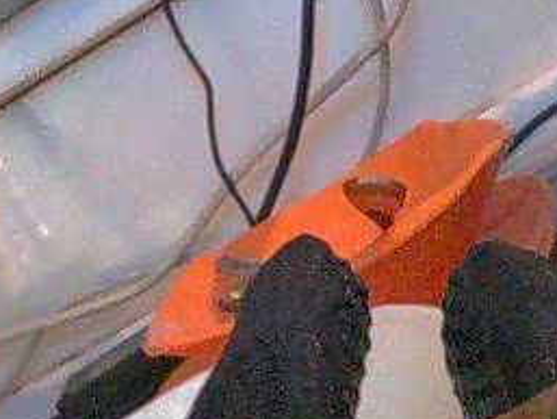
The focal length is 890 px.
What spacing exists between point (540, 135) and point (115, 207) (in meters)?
0.271

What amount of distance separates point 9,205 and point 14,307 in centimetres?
6.8

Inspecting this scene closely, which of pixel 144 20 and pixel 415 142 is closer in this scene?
pixel 415 142

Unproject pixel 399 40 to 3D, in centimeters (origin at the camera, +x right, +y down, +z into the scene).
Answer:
(7.5, -10.4, 53.9)

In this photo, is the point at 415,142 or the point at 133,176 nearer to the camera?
the point at 415,142

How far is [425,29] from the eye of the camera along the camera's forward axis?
21.23 inches

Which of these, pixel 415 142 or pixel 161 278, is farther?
pixel 161 278

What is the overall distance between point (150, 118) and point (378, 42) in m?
0.155

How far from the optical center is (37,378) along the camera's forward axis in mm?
582

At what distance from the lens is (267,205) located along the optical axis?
0.500 m

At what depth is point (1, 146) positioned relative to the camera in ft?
1.851

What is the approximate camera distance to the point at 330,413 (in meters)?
0.071

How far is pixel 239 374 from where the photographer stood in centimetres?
7.6

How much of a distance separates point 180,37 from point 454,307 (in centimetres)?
46.0

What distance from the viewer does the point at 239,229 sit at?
550 millimetres

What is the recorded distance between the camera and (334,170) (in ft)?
1.818

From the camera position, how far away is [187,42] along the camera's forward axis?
0.544 metres

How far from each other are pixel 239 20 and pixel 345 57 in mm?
69

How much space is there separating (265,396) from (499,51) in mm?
505

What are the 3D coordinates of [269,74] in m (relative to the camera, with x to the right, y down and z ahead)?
(-0.005, -0.082, 0.545)

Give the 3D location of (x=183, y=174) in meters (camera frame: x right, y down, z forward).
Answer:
(-0.059, -0.021, 0.561)
